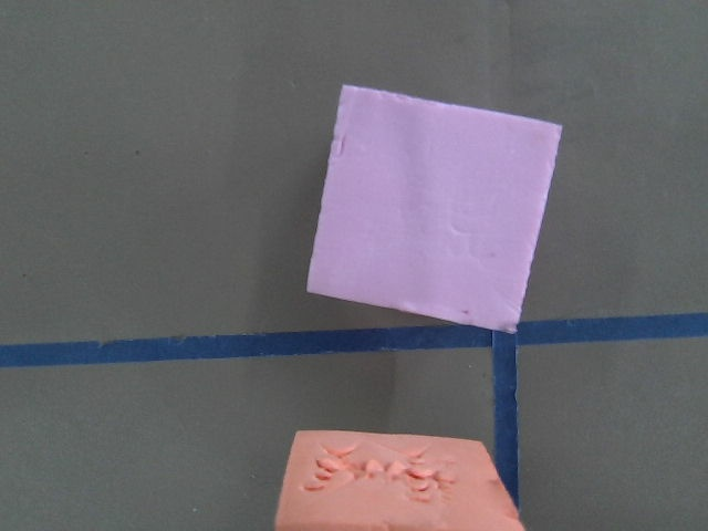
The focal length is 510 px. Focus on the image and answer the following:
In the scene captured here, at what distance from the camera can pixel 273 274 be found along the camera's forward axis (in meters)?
0.21

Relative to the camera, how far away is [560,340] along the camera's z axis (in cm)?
20.8

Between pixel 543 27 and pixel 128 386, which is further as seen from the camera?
pixel 128 386

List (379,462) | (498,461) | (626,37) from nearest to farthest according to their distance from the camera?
(379,462), (626,37), (498,461)

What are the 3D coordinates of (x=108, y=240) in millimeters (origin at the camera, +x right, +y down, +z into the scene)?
(-100, -11, 209)

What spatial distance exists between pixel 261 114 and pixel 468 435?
0.15 m

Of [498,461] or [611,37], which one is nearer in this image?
[611,37]

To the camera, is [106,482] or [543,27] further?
[106,482]

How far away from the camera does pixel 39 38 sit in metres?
0.20

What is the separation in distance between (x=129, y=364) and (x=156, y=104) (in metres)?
0.11

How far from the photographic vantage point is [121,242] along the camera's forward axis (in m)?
0.21

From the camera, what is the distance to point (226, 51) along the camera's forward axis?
199 mm

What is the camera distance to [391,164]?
14.4cm

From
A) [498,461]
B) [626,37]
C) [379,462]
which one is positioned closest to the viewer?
[379,462]

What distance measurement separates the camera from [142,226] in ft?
0.68

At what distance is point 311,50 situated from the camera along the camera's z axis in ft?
0.65

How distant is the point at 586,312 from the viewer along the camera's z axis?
20.6 centimetres

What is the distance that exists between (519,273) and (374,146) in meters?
0.06

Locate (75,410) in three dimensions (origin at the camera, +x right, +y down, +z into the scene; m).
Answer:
(-0.118, 0.061, 0.218)

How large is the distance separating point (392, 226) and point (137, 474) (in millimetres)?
162

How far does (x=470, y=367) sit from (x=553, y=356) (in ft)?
0.11

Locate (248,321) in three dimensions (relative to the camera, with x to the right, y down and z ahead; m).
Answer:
(-0.043, 0.022, 0.211)

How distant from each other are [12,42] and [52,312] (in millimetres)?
108
